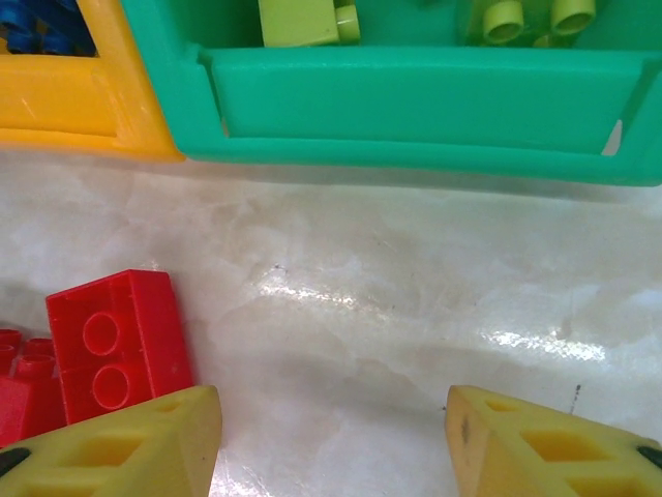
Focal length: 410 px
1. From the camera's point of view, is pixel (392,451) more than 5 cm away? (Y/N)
Y
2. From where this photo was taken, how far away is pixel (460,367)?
about 12 cm
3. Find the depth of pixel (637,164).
about 9 cm
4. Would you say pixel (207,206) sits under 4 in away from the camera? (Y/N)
N
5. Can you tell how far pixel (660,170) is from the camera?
about 9 cm
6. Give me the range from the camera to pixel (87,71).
about 10 cm
